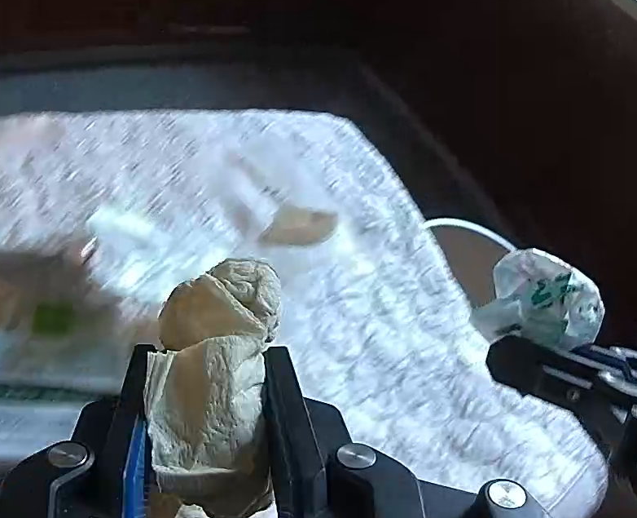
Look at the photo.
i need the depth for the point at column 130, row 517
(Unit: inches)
2.7 in
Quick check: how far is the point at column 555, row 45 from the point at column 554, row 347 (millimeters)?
1282 mm
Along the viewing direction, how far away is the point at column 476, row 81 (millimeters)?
1416 mm
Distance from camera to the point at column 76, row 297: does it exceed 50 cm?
nope
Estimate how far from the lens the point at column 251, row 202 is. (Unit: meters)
0.405 m
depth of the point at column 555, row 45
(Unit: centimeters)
116.1 cm
